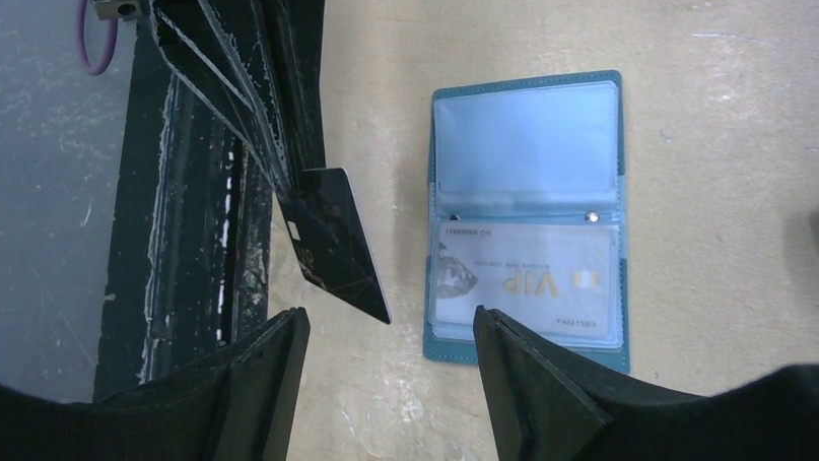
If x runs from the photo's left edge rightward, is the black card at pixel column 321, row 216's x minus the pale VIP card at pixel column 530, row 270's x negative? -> Yes
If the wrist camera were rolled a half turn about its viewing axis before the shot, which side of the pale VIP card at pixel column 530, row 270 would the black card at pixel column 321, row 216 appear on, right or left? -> Right
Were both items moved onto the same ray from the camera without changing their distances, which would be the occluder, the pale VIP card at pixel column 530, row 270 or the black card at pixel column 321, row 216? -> The black card
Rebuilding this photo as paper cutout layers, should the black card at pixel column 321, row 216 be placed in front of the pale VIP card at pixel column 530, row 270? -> Yes
